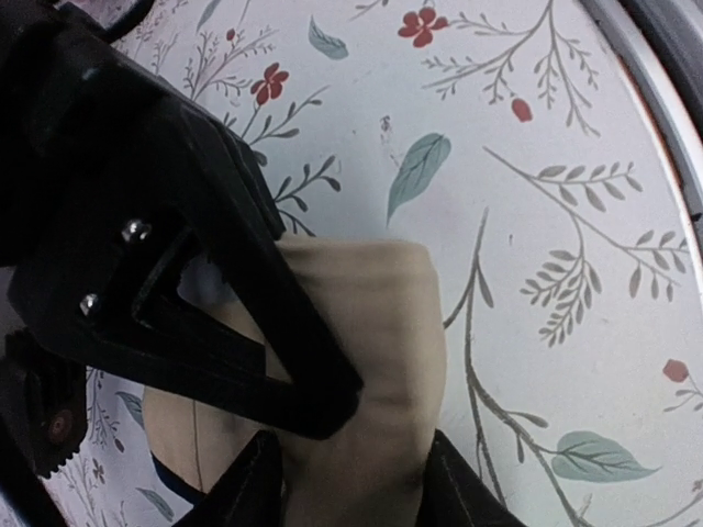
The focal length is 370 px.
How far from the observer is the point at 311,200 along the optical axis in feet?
0.395

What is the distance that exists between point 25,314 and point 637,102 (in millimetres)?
174

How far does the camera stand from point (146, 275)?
80 millimetres

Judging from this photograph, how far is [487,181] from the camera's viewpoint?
10.0cm

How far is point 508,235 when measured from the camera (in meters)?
0.096

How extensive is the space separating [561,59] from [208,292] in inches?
5.69

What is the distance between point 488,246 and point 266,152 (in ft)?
0.275

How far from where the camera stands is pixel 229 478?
0.220ft

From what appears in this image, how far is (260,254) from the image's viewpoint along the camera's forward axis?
0.233 feet

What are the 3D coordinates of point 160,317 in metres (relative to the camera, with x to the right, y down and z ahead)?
(-0.054, 0.017, 0.098)

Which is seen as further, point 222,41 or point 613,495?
point 222,41

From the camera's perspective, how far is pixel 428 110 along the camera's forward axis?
0.109m

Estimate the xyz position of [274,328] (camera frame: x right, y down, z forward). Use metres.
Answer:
(-0.015, 0.015, 0.076)

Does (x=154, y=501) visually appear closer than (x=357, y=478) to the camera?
No

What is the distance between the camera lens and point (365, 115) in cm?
11.8

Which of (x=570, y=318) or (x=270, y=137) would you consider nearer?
(x=570, y=318)

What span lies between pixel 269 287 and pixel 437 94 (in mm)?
81

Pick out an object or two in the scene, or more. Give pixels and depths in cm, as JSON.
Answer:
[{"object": "underwear", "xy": [379, 318], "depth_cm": 8.8}]
